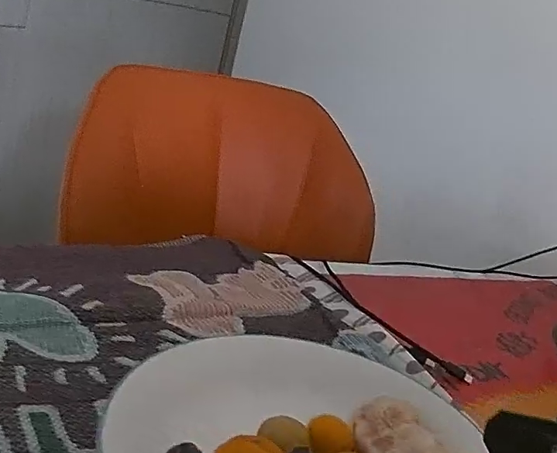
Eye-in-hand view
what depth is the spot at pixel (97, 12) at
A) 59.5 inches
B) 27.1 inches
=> A
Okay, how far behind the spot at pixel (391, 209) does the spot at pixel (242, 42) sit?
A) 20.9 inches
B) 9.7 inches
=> A
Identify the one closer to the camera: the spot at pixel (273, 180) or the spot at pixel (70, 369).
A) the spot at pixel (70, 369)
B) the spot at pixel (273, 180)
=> A
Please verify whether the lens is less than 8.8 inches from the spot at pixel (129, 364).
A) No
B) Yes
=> A
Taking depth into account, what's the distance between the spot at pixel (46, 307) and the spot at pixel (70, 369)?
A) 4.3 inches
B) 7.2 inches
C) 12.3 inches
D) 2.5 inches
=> D
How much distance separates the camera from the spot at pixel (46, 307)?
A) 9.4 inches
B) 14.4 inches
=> B
